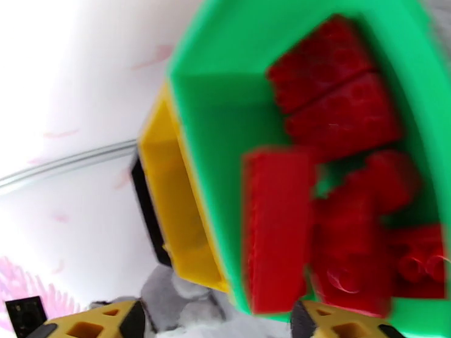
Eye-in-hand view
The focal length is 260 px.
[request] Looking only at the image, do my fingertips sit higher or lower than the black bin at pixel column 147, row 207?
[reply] Lower
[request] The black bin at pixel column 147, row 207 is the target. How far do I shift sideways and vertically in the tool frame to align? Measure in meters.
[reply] Left by 0.098m / down by 0.102m
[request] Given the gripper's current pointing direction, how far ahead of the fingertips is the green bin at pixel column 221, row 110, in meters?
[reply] ~0.081m
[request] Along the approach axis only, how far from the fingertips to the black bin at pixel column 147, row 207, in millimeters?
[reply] ~239mm
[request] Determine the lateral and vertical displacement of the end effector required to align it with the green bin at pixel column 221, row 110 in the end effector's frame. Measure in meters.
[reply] Right by 0.001m / up by 0.059m
